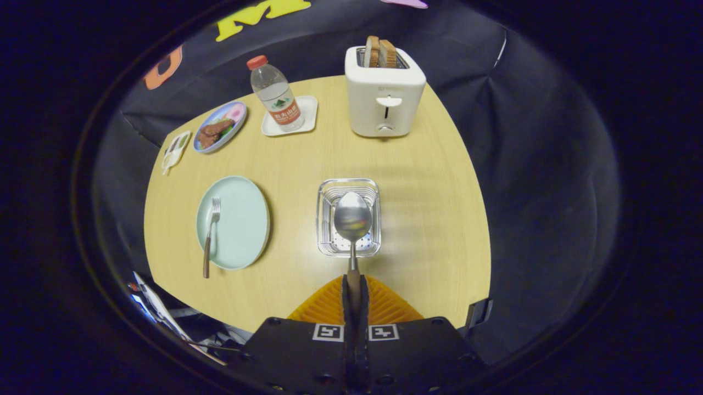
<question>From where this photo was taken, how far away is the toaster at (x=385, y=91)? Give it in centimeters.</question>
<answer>20.5cm</answer>
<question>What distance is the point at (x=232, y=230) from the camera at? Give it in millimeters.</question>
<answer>292mm</answer>
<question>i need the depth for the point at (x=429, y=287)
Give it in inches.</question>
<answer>10.0in</answer>
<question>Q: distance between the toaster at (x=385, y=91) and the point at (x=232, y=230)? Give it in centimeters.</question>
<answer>39.7cm</answer>
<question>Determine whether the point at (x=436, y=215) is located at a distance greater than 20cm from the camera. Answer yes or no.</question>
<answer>yes</answer>
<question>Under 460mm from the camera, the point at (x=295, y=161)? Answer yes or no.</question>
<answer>yes</answer>
